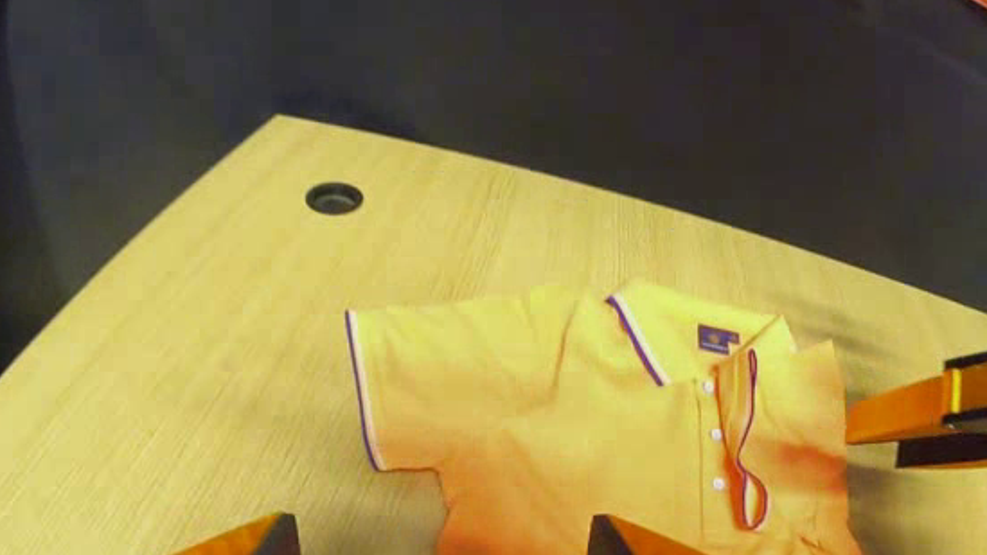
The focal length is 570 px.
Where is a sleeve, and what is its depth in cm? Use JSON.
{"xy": [448, 363], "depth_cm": 42.0}
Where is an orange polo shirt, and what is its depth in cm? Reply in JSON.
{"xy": [631, 403], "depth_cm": 39.8}
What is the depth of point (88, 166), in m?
0.656
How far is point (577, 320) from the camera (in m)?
0.458
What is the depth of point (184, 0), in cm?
53.9
